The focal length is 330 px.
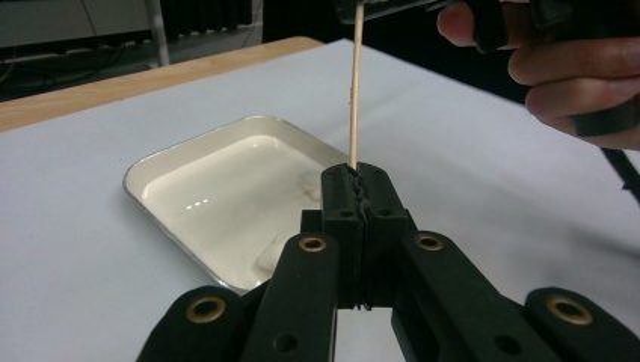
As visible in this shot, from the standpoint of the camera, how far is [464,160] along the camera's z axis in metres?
0.338

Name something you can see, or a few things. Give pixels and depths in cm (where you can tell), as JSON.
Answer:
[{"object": "white tray", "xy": [151, 177], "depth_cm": 24.9}, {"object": "wooden stick", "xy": [355, 91]}]

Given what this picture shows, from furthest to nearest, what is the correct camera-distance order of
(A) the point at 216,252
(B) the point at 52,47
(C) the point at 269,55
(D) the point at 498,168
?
(B) the point at 52,47 → (C) the point at 269,55 → (D) the point at 498,168 → (A) the point at 216,252

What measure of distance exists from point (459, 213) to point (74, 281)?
0.274 m

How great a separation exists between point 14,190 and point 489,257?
345 millimetres

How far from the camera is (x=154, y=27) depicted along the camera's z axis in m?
1.564

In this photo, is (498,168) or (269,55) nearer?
(498,168)

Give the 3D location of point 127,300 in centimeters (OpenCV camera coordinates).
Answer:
(-10.7, 6.7, 18.1)

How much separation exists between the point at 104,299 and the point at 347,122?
0.271 metres

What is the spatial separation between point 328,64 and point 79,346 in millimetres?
440

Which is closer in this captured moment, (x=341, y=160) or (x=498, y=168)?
(x=341, y=160)

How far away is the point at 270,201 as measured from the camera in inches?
9.97

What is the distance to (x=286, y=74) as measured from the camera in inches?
17.44

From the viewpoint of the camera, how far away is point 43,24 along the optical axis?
1340 millimetres

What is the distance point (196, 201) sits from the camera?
0.243 metres

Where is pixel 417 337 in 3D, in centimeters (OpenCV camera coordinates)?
(2.1, 3.3, 6.9)

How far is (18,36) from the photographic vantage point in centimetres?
130.6

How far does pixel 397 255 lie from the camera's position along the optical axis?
0.250ft
